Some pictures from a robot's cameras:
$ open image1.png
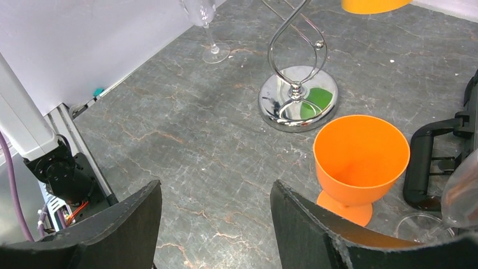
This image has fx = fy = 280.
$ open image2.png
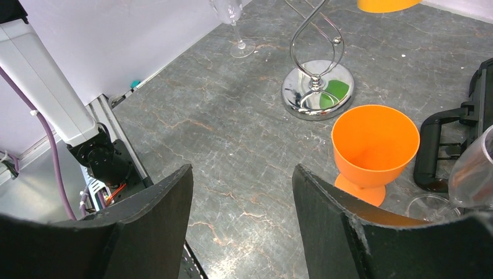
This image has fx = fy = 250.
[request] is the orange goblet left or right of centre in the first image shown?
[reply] Right
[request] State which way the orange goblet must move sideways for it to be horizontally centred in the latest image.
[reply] Left
